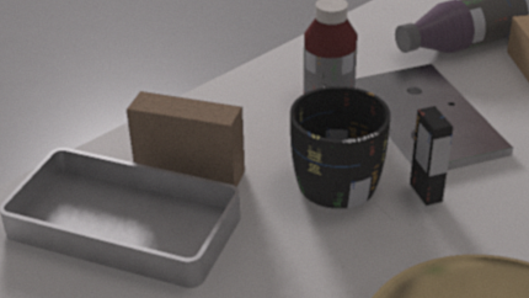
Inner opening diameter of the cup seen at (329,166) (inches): 3.0
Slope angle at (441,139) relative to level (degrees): 90
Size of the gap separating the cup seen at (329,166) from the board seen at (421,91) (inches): 1.4
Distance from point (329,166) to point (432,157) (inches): 3.3
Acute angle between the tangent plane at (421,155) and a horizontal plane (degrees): 90
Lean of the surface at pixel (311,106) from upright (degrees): 1
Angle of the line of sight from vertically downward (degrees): 53
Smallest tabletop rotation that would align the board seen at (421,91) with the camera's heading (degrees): 18
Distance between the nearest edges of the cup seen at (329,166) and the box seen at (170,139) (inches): 1.6
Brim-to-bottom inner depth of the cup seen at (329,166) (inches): 2.8
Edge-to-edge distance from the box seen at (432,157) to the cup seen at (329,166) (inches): 0.8
